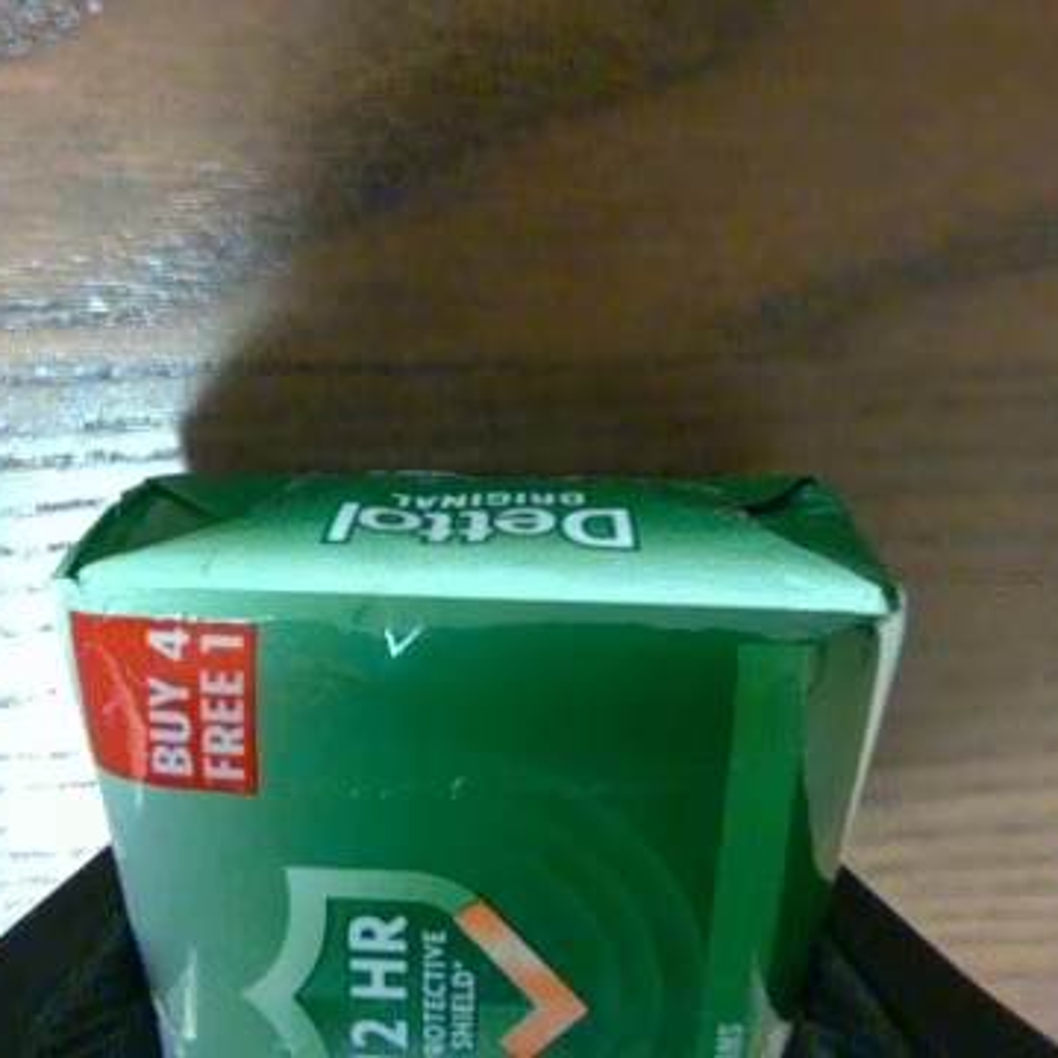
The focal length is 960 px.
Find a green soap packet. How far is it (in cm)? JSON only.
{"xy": [483, 703], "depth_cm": 5.9}
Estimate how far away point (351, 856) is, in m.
0.06
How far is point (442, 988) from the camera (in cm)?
6.7
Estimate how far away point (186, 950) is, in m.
0.07
